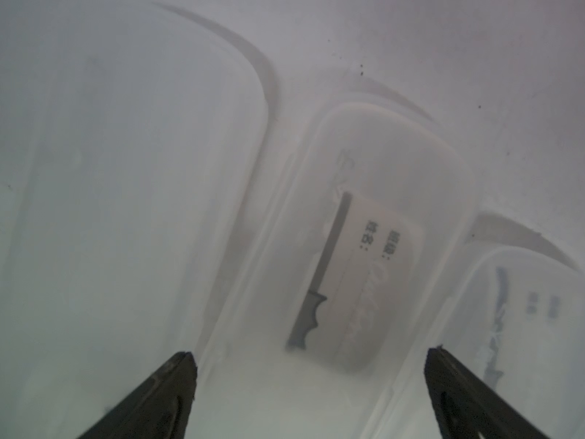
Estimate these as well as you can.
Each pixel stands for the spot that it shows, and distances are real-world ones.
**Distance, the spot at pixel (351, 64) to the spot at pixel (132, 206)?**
10.5 centimetres

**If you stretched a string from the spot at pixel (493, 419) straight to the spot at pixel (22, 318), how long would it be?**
17.3 centimetres

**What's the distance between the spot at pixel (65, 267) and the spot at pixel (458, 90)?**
17.9 centimetres

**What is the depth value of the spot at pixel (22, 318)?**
11.0 centimetres

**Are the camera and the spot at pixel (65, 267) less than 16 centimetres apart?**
yes

